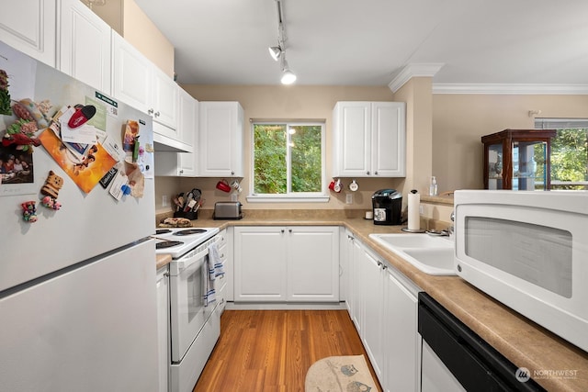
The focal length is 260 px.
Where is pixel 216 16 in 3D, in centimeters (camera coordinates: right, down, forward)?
(-56, -130, 188)

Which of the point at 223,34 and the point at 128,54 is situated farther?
the point at 223,34

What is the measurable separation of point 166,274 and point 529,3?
2868 mm

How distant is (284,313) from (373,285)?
133cm

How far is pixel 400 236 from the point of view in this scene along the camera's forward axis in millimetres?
2014

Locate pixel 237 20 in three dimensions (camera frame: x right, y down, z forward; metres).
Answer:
(-0.42, -1.31, 1.94)

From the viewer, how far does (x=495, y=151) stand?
3041 millimetres

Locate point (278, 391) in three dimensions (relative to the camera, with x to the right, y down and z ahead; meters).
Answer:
(-0.10, 1.25, 1.66)

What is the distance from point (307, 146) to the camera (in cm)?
335

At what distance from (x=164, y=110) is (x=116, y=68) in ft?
2.14

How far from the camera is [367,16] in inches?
74.5

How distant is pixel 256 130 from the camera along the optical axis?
3.34 m

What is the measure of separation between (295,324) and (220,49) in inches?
104

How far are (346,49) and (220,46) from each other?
3.68ft

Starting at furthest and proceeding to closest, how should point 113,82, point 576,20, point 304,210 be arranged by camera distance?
point 304,210, point 576,20, point 113,82

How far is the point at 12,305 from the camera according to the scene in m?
0.53

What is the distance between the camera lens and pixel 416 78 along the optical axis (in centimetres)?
271

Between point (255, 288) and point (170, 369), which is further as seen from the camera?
point (255, 288)

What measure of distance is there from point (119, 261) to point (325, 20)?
6.67 ft

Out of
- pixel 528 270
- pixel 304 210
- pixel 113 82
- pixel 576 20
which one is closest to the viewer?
pixel 528 270

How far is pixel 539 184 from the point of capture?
2961mm

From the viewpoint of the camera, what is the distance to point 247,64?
2.64m

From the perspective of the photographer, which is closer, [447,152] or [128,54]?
[128,54]
